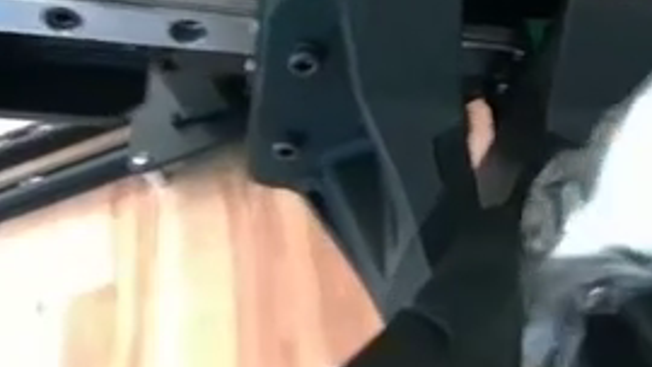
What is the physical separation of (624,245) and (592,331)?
11 millimetres

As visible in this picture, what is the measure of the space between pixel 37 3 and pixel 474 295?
0.097 meters

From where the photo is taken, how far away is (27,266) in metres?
0.580

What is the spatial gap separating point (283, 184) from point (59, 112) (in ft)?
0.153

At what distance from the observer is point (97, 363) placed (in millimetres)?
505

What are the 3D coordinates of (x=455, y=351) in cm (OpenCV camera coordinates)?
(1.1, 1.4, 6.7)

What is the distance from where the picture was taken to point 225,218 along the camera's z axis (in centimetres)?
54.5

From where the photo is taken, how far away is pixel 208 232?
1.774 ft

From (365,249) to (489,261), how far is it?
0.060 m

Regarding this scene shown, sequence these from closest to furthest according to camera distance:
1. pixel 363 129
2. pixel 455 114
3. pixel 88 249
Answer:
pixel 455 114, pixel 363 129, pixel 88 249

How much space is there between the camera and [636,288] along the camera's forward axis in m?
0.077

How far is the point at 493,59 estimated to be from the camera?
0.156m

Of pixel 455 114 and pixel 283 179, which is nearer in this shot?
pixel 455 114

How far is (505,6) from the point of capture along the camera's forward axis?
0.150 meters

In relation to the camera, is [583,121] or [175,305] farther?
[175,305]

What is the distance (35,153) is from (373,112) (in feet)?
1.800

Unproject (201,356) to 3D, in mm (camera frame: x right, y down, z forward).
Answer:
(-68, 98, 482)

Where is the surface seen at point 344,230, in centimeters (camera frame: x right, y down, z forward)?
(0.4, 0.9, 15.4)

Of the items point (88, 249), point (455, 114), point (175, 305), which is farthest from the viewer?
point (88, 249)

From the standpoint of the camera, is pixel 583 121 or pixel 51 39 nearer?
pixel 583 121

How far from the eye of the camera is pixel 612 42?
131 millimetres

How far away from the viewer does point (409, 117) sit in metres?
0.124

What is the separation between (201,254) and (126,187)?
9.9 cm
